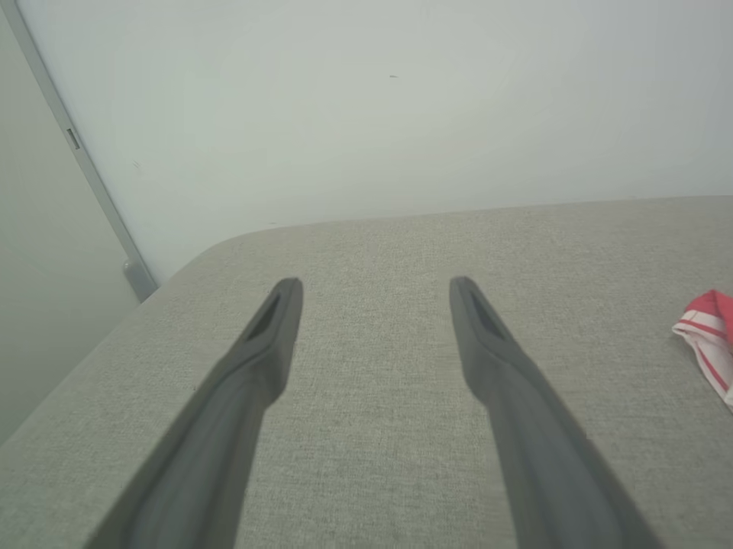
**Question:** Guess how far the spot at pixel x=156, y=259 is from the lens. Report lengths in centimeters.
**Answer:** 87.8

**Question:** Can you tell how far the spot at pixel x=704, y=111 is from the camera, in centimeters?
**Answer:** 49.0

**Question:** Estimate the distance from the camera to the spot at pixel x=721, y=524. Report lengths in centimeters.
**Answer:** 15.1

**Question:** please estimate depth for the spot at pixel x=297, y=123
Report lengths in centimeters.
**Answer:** 63.3

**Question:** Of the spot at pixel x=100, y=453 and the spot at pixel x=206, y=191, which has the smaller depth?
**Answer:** spot at pixel x=100, y=453

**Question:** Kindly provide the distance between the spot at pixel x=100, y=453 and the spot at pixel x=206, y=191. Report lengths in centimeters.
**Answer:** 58.1

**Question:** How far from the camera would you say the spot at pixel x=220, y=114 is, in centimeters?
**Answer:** 65.3

